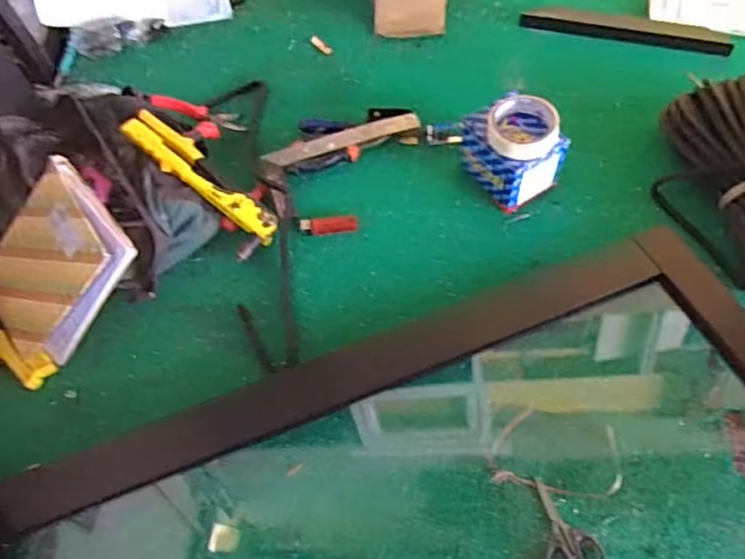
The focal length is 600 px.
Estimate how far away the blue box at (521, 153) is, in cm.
84.5
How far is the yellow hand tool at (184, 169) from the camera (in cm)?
82.5
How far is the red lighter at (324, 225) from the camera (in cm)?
85.4
